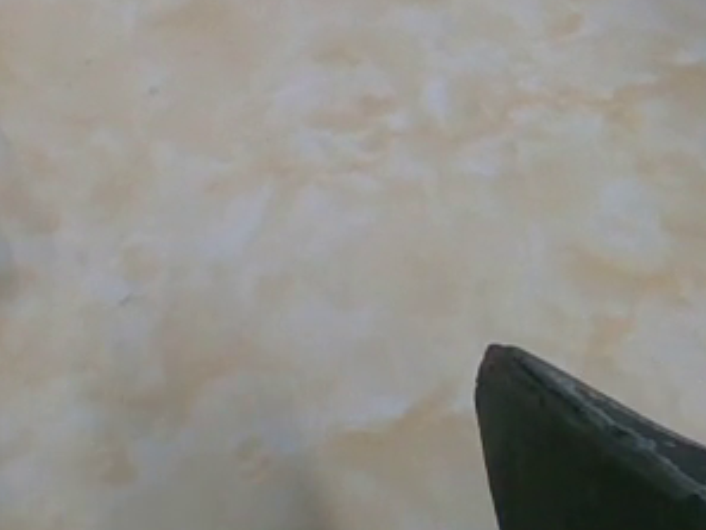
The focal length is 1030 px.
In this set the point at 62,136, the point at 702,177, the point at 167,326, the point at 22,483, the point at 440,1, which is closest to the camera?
the point at 22,483

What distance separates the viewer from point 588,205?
10.31 inches

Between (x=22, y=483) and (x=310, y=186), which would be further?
(x=310, y=186)

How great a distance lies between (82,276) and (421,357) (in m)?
0.078

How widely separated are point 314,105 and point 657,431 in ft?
0.541

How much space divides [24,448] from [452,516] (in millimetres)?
87

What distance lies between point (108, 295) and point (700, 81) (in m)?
0.171

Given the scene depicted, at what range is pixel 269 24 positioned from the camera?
10.96 inches

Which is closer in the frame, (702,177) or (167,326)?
(167,326)

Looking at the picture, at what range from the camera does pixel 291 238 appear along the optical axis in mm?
242

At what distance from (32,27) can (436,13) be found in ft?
0.366

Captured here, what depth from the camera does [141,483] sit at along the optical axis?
20.4cm

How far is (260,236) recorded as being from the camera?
24.1cm

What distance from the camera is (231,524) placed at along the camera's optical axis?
8.01 inches

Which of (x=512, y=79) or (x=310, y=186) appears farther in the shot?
(x=512, y=79)

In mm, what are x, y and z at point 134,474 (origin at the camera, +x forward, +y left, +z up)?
(205, 44, -42)

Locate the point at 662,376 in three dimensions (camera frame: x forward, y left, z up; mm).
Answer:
(239, -67, -24)

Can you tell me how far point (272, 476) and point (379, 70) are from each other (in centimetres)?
11.7

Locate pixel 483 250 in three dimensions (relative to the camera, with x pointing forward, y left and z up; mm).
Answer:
(249, -30, 4)

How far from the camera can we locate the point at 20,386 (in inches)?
8.28

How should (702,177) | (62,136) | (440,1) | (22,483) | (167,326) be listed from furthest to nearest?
(440,1)
(702,177)
(62,136)
(167,326)
(22,483)

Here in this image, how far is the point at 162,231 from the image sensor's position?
0.237m

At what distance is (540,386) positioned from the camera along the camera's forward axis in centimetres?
13.3
